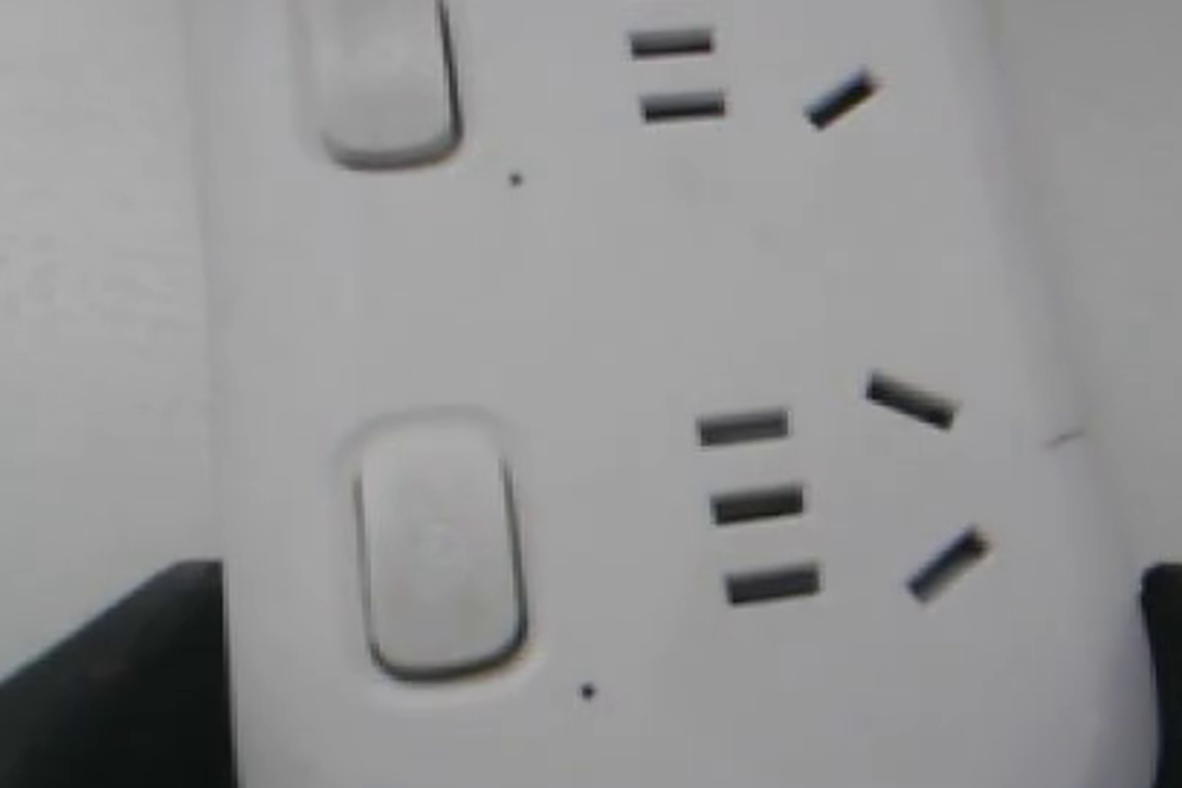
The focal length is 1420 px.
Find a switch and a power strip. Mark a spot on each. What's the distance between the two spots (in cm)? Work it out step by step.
Switch: pixel (375, 21), depth: about 11.5 cm
Power strip: pixel (682, 621), depth: about 10.3 cm
Gap across the image: about 5.2 cm
Depth gap = 11.5 - 10.3 = 1.2 cm
Total distance = sqrt(gap across the image^2 + depth gap^2) = sqrt(5.2^2 + 1.2^2) = 5.3 cm
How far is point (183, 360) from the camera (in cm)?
13.8
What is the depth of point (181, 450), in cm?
13.5
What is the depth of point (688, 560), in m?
0.104
